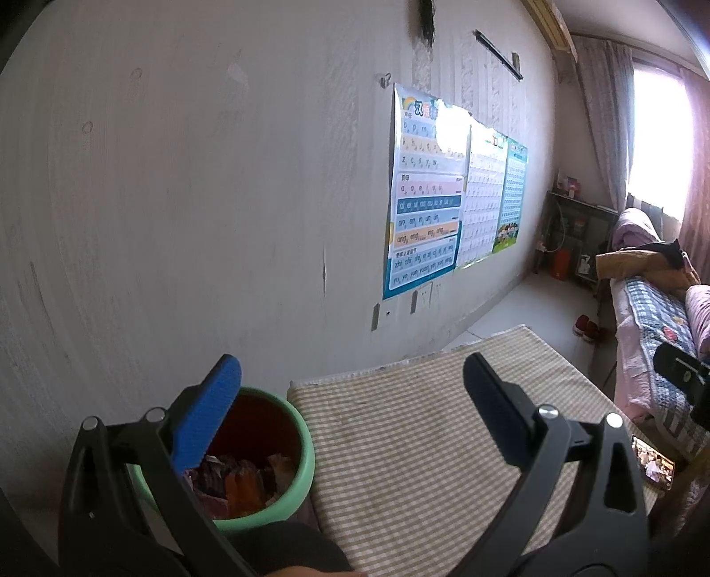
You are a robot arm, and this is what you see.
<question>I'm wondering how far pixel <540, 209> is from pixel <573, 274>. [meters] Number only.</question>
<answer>0.734</answer>
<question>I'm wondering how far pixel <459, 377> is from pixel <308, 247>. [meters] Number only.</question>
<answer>0.387</answer>
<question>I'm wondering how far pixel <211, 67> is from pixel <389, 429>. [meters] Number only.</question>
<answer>0.622</answer>
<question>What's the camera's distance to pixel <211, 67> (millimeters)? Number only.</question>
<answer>297</answer>
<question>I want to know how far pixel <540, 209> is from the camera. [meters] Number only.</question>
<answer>1.719</answer>
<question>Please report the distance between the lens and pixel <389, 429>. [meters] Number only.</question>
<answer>0.337</answer>
